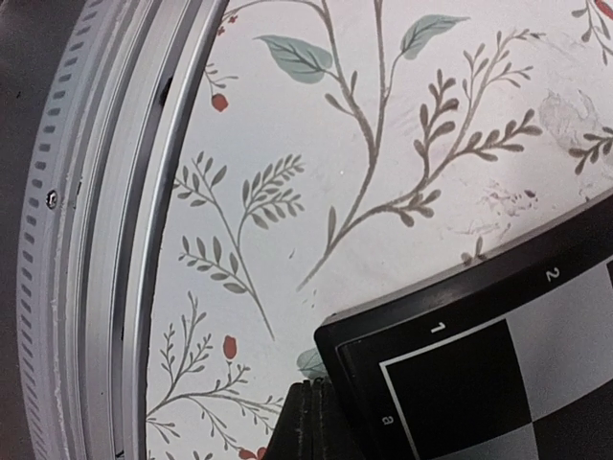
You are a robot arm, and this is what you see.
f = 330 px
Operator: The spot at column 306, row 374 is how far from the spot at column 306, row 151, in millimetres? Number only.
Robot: 70
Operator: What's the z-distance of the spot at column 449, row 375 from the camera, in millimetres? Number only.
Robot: 76
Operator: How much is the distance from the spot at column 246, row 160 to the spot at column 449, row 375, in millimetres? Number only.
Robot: 90
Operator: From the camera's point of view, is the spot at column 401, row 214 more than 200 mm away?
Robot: No
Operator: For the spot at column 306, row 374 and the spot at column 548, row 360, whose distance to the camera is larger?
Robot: spot at column 306, row 374
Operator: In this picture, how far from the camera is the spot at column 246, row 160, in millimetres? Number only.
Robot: 106
